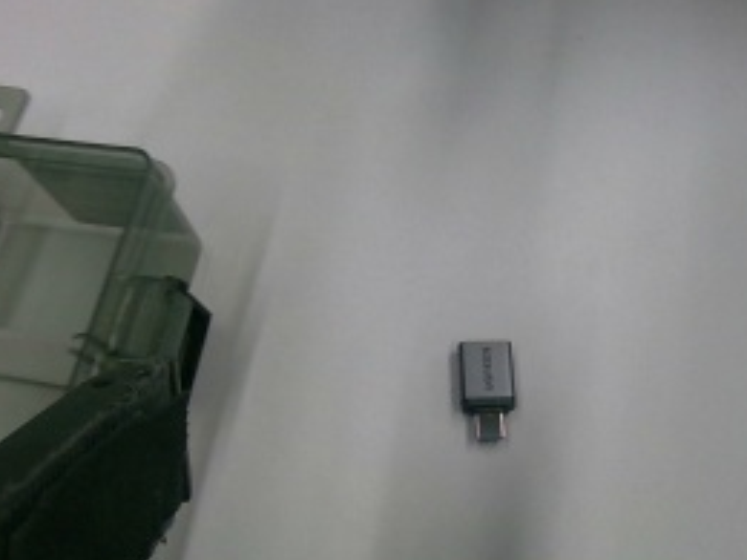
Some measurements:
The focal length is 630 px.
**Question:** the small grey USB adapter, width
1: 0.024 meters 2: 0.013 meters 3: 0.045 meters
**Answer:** 2

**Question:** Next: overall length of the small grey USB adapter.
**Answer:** 0.026 meters

